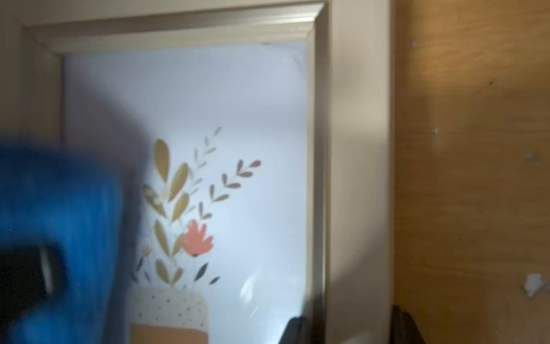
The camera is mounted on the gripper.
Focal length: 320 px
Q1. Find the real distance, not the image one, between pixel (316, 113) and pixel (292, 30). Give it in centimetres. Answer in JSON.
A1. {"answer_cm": 2.5}

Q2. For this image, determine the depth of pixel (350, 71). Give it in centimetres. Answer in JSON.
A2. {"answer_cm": 8.1}

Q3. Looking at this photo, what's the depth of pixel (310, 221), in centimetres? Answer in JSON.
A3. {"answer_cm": 9.2}

